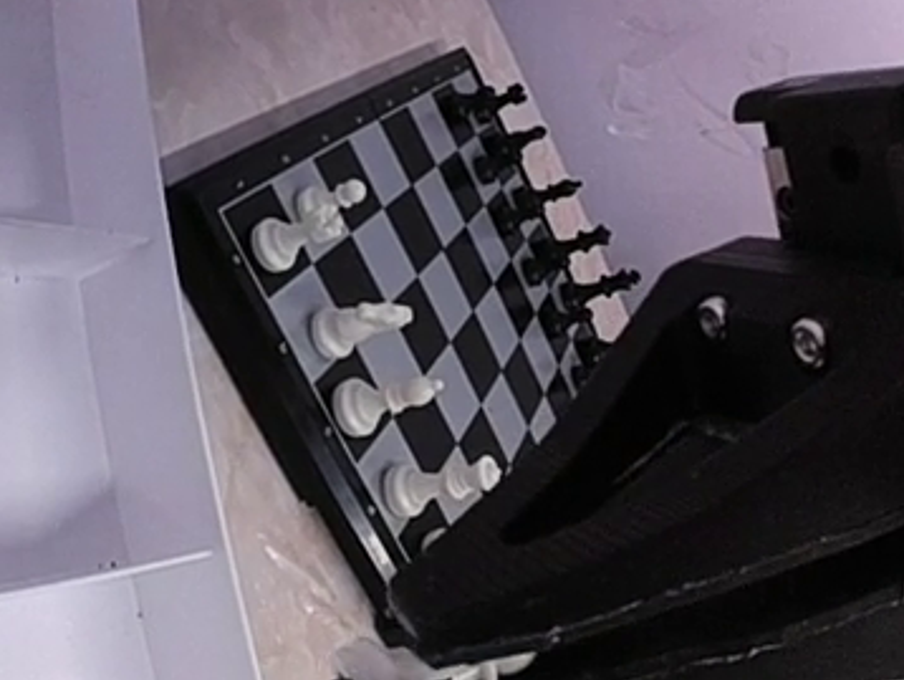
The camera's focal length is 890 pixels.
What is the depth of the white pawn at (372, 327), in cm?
29.7
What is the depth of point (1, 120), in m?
0.233
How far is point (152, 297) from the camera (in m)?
0.223
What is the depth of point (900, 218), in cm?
10.9
